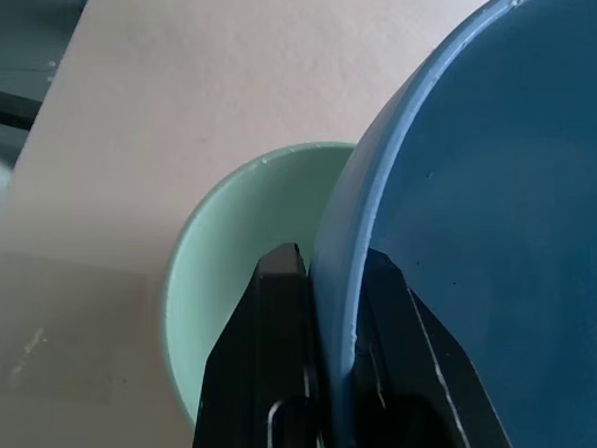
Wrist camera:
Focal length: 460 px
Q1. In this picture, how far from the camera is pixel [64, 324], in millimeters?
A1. ~187 mm

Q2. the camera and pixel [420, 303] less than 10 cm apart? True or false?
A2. true

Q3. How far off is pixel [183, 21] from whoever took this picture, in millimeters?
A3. ~257 mm

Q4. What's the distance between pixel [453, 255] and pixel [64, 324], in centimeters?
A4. ~15.6 cm

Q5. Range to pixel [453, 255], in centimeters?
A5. ~13.3 cm

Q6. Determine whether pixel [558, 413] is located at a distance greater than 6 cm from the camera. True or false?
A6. true

